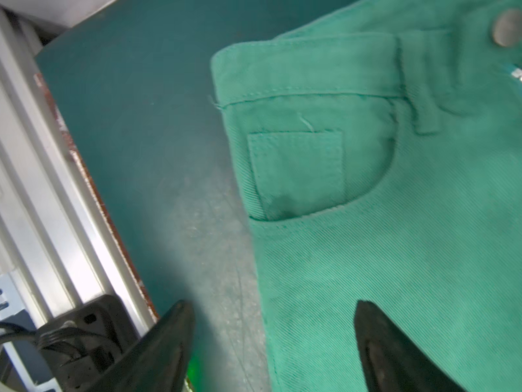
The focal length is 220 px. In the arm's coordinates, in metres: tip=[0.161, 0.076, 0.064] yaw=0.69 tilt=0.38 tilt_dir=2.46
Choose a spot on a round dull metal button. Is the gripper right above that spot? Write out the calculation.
Round dull metal button: pixel (509, 27)
Spot straight below the gripper: (283, 262)
Error right in the image ≈ 0.123 m
Error up in the image ≈ 0.130 m
Image right, in the arm's axes = (cos(yaw), sin(yaw)) = (cos(0.69), sin(0.69)) = (0.771, 0.637)
Image up, in the arm's axes = (-sin(yaw), cos(yaw)) = (-0.637, 0.771)
Move = error right * image right + error up * image up = 0.123 * (0.771, 0.637) + 0.130 * (-0.637, 0.771) = (0.012, 0.179) m
Target = tip + move = (0.161, 0.076) + (0.012, 0.179) = (0.173, 0.255) m
Length of the move = sqrt(0.012^2 + 0.179^2) = 0.179 m
Lined up (within 0.02 m)? 0.179 >= 0.02, so no
